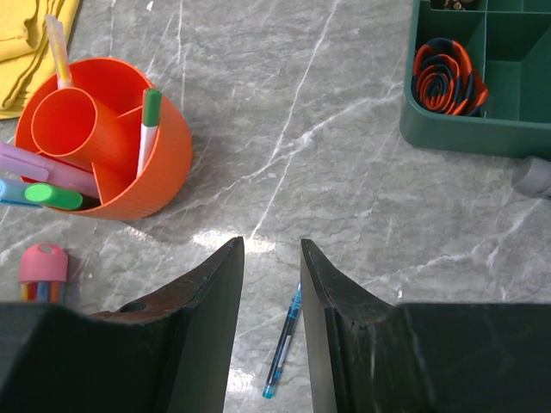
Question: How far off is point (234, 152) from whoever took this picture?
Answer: ~38.1 cm

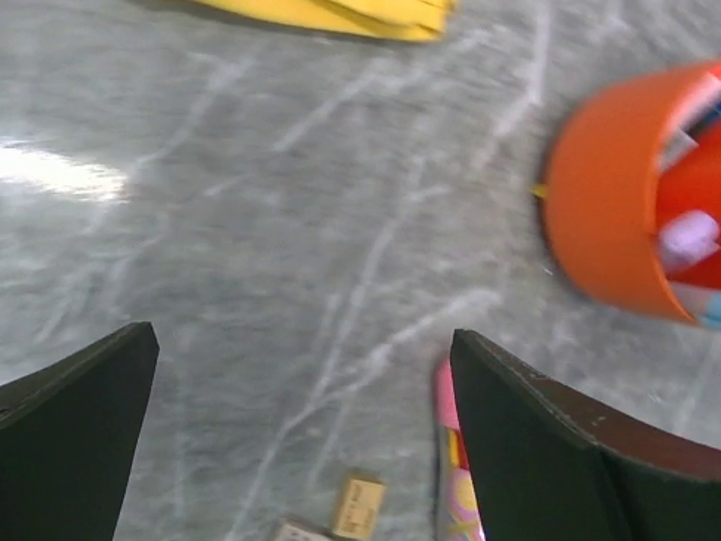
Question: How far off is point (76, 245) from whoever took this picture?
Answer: ~26.6 cm

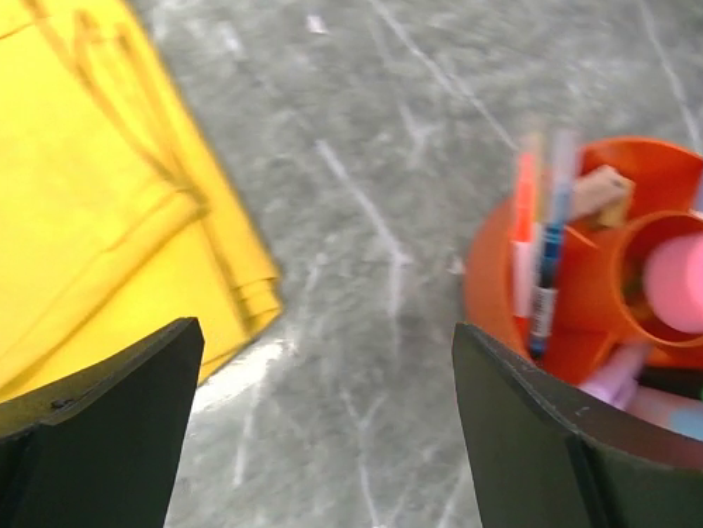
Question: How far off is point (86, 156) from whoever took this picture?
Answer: ~33.1 cm

